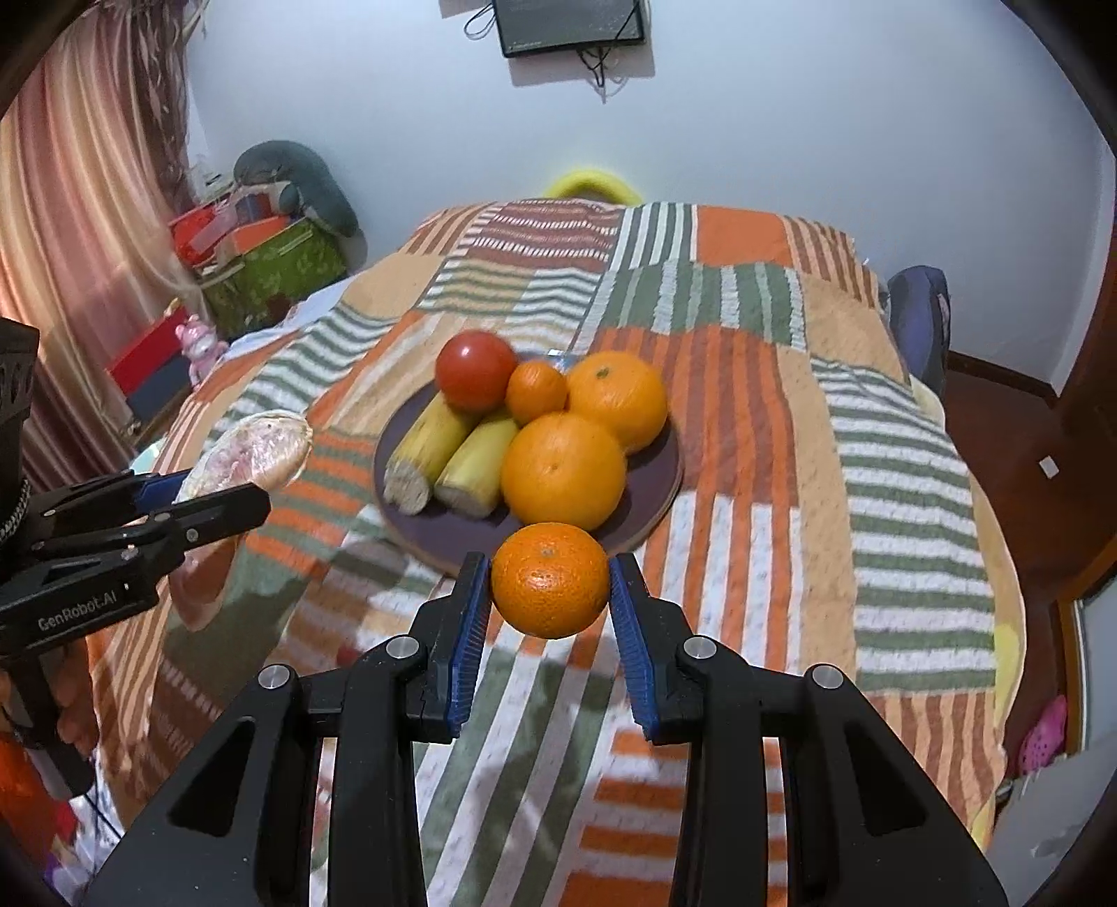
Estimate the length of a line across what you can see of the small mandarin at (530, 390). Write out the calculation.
True span ≈ 3.5 cm
Edges: (505, 400), (565, 377)
Span in the image = √((565 - 505)² + (400 - 377)²) = 64 px
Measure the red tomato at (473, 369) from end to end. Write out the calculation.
True span ≈ 5.0 cm
Edges: (458, 411), (488, 330)
Span in the image = √((488 - 458)² + (411 - 330)²) = 86 px
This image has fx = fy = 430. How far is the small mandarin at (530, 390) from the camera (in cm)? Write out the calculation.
Depth = focal length × true span / span in the image = 430 × 3.5 / 64 = 23.5 cm
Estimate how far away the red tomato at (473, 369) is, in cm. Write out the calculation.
Depth = focal length × true span / span in the image = 430 × 5.0 / 86 = 25.0 cm
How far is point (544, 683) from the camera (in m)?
0.18
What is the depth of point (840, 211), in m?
0.89
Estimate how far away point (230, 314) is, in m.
1.25
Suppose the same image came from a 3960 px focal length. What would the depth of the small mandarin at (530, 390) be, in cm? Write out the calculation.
Depth = focal length × true span / span in the image = 3960 × 3.5 / 64 = 216.6 cm
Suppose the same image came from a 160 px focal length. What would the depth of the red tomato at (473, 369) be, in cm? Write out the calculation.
Depth = focal length × true span / span in the image = 160 × 5.0 / 86 = 9.3 cm
